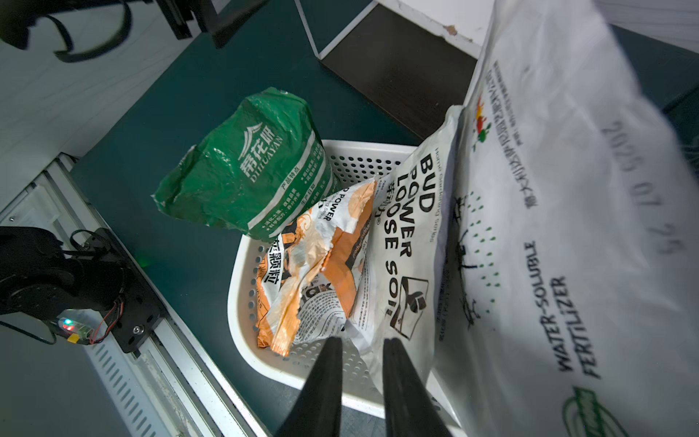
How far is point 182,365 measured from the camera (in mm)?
336

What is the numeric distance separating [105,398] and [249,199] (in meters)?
0.380

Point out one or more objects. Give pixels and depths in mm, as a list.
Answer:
- white bag (567, 227): 74 mm

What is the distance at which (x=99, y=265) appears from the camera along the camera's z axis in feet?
1.117

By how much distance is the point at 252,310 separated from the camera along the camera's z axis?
0.909 ft

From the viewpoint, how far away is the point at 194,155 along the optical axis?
0.185 meters

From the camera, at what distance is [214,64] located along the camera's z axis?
0.498 meters

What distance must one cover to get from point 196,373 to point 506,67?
0.441 metres

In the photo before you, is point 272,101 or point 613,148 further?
point 272,101

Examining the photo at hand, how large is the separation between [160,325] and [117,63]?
0.483m

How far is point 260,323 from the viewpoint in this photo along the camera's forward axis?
0.255 m

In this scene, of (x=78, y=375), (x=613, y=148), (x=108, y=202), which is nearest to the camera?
(x=613, y=148)

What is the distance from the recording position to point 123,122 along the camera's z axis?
0.491m

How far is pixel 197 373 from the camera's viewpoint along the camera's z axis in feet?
1.081

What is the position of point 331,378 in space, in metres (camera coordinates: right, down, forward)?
(-0.007, 0.045, 0.073)

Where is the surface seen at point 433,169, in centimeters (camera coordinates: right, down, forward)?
(5.1, -2.7, 15.7)

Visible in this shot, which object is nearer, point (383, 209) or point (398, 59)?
point (383, 209)
